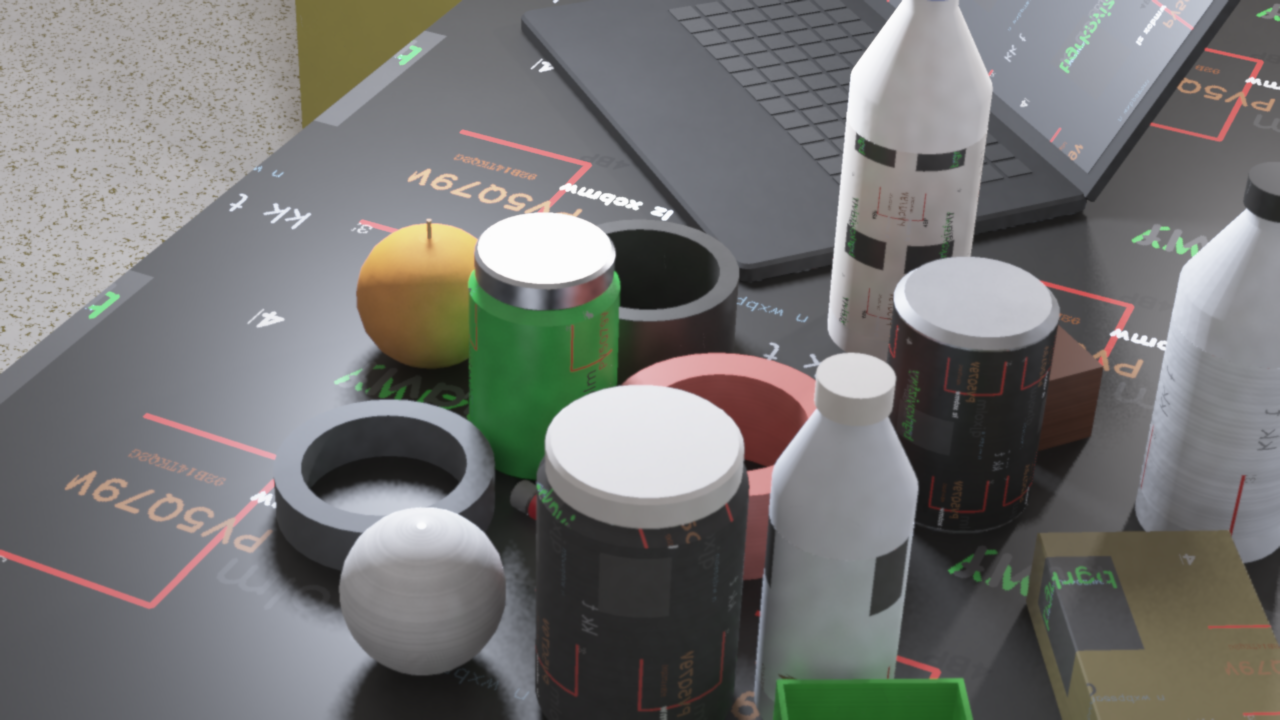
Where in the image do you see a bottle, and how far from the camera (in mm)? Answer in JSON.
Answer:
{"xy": [837, 537], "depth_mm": 886}

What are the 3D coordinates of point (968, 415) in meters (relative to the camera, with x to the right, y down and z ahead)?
(0.146, 0.025, 1.024)

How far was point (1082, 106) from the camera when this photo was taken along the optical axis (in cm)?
132.6

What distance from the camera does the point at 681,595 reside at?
0.888 meters

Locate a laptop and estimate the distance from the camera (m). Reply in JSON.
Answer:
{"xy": [781, 93], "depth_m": 1.393}

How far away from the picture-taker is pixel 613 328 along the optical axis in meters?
1.059

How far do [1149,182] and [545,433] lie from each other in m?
0.460

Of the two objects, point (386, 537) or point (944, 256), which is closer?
point (386, 537)

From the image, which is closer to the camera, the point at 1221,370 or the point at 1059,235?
the point at 1221,370

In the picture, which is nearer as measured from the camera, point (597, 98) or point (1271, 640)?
point (1271, 640)

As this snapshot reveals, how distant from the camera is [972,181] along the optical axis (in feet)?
3.710

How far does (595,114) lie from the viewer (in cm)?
138.1

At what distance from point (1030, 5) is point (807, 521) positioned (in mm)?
592

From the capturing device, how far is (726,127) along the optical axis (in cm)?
135.6

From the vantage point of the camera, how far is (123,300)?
3.953 feet

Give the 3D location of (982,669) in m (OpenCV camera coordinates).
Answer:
(0.147, 0.133, 0.991)

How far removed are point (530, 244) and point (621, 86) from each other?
36.3cm

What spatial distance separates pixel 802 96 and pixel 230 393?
42.8 cm

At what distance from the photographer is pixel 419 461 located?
1.099 m
